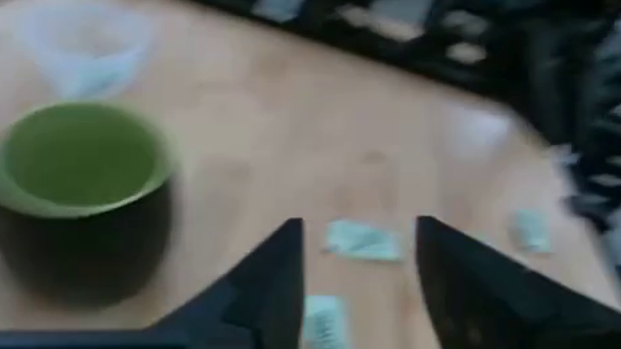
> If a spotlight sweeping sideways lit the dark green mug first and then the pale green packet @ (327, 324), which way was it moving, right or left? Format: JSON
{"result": "right"}
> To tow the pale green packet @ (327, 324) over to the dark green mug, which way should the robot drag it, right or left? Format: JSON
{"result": "left"}
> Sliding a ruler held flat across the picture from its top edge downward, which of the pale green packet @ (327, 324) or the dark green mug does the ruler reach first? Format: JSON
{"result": "the dark green mug"}
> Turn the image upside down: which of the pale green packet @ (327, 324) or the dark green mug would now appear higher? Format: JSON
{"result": "the pale green packet"}
